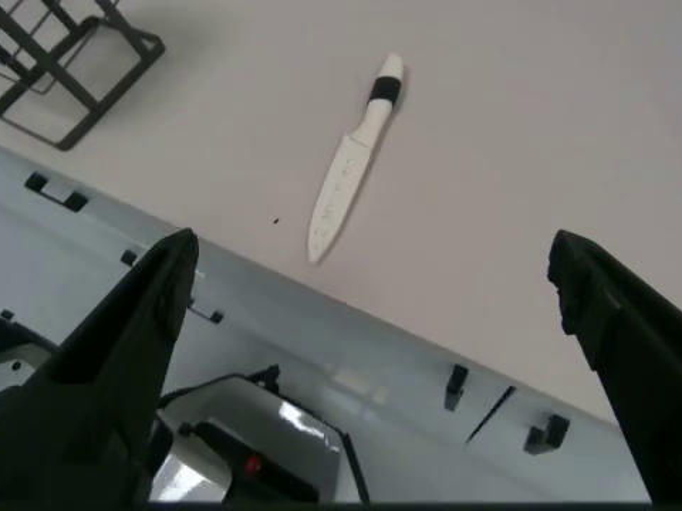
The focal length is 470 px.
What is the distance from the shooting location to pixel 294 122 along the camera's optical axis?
0.36 meters

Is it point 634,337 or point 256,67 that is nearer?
point 634,337

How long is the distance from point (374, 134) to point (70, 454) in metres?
0.31

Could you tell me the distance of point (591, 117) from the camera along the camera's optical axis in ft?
1.03

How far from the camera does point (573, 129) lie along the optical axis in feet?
1.03

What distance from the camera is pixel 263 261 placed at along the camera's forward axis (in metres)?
0.33

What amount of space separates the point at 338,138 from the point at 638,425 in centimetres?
29.4

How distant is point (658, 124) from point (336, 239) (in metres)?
0.23

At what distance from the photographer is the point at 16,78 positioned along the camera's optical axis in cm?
45.1

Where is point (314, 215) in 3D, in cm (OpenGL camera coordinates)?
(-1.9, 2.8, -32.5)

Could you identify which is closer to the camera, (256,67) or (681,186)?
(681,186)

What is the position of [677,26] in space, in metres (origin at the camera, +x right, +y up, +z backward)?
(0.239, 0.163, -0.326)

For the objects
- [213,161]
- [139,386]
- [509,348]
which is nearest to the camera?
[139,386]

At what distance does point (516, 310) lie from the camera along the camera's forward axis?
0.28 metres

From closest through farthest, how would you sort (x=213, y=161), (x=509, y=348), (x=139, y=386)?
(x=139, y=386) < (x=509, y=348) < (x=213, y=161)

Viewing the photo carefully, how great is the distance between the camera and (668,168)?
294 mm

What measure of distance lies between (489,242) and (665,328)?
0.22 meters

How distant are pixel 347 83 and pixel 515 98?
12.6 centimetres

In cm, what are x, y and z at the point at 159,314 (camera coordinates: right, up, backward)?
(-3.7, -1.2, -9.5)

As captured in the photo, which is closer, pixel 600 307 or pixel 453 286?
pixel 600 307

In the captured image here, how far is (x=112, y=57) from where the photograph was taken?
43.0 centimetres

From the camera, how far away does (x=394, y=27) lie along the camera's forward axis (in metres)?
0.37

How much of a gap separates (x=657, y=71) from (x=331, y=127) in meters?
0.23
